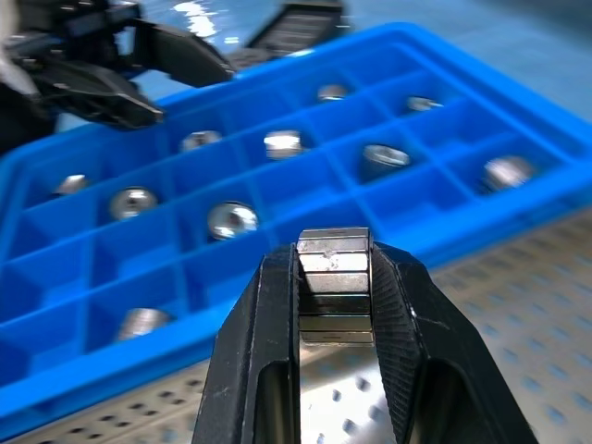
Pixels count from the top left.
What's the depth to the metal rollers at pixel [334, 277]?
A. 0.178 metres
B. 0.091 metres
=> B. 0.091 metres
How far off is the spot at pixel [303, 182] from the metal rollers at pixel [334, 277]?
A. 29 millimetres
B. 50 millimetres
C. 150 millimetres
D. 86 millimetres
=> C. 150 millimetres
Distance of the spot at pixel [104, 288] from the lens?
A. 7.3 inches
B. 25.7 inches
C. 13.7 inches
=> A. 7.3 inches
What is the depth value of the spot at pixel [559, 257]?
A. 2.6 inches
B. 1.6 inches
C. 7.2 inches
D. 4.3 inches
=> C. 7.2 inches
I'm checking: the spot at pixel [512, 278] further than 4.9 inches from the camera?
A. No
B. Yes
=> B. Yes
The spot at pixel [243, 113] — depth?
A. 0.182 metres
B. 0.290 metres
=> B. 0.290 metres
